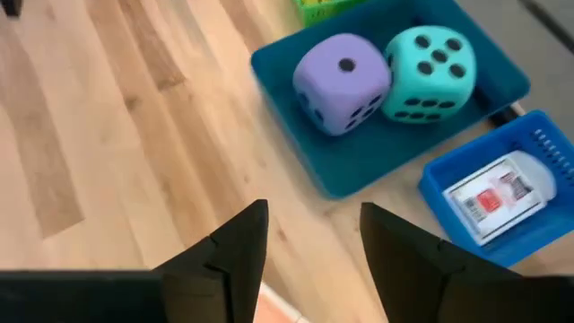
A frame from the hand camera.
Gripper should avoid the purple die seen at (342, 77). Up or down in the image?
A. down
B. up
-> A. down
If you use the small blue basket seen at (531, 134) as a reference, is the cyan dotted die seen at (429, 54) on the left or the right in the photo?
A. left
B. right
-> A. left
Could you check if the purple die seen at (342, 77) is to the left or right of the small blue basket seen at (531, 134) in this image?
A. right
B. left
-> B. left
Which vertical direction, in this photo, should the gripper move to put distance between itself and the cyan dotted die seen at (429, 54)?
A. up
B. down
-> B. down
Looking at the frame, which way is the small blue basket seen at (531, 134) from the cyan dotted die seen at (429, 54), up or down?
A. down
B. up
-> A. down
